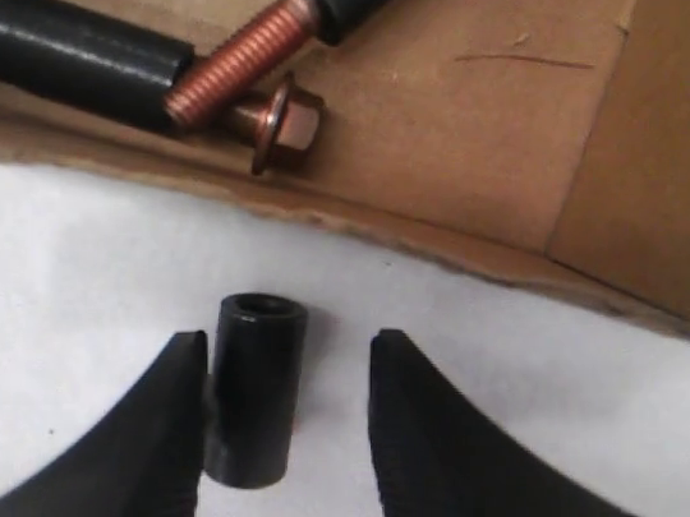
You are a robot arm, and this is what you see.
the copper-coloured bolt at (279, 31) real-world length (cm): 3.4
range to the copper-coloured bolt at (279, 31) (cm): 11.7
real distance the cardboard box at (532, 171) to the copper-coloured bolt at (279, 31) (cm): 6.8
